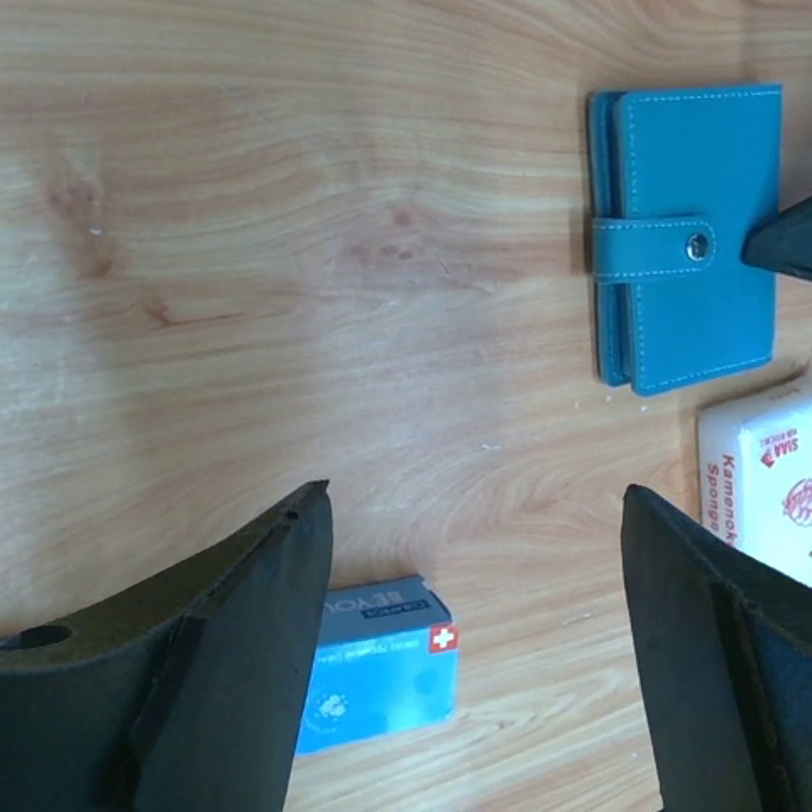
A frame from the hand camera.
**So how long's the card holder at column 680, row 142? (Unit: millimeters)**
It comes to about 103 mm.

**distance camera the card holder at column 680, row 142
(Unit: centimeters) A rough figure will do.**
It's about 25 cm away.

